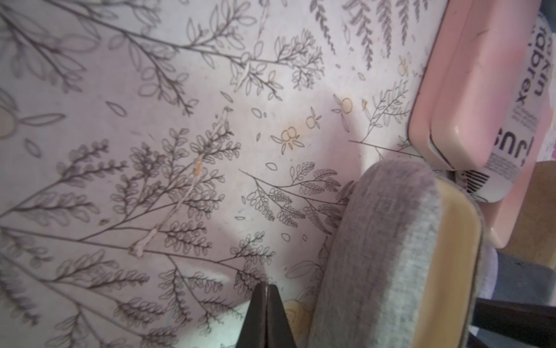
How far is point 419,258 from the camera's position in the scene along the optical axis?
0.216 feet

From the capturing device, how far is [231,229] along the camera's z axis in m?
0.089

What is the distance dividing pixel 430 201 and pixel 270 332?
68mm

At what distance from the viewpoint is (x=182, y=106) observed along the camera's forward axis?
0.236 feet

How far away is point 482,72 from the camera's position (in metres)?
0.117

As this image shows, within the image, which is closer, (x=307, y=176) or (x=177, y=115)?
(x=177, y=115)

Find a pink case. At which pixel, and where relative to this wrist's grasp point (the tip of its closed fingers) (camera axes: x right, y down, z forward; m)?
(469, 91), offset (0.117, -0.099, 0.020)

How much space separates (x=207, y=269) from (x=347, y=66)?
120mm

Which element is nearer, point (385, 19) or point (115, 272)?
point (115, 272)

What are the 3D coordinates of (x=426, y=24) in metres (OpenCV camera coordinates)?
(0.106, -0.100, 0.133)

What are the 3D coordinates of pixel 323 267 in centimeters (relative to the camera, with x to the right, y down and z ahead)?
(3.2, 5.2, 12.2)

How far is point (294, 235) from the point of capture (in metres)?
0.107

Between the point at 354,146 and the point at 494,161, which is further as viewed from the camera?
the point at 494,161

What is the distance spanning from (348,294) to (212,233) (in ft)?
0.207

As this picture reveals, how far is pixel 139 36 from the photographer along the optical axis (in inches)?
2.49

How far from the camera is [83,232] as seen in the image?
0.064 metres

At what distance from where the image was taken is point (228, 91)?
0.079m

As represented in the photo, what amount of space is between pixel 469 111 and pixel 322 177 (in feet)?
0.324
